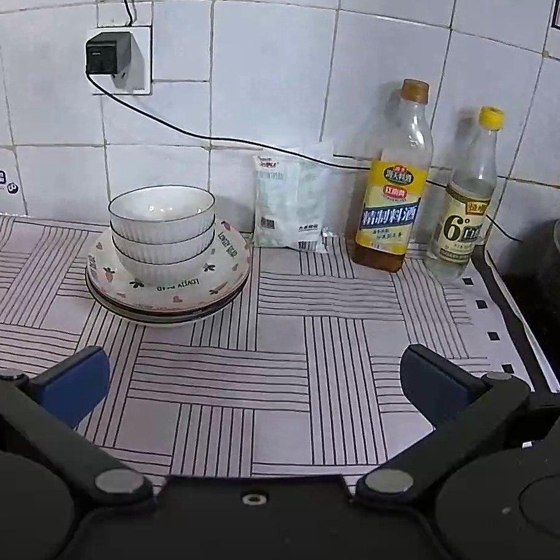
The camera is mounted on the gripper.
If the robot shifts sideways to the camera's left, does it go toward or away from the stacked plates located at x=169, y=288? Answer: Toward
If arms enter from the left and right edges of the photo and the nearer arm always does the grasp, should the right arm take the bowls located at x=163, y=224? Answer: No
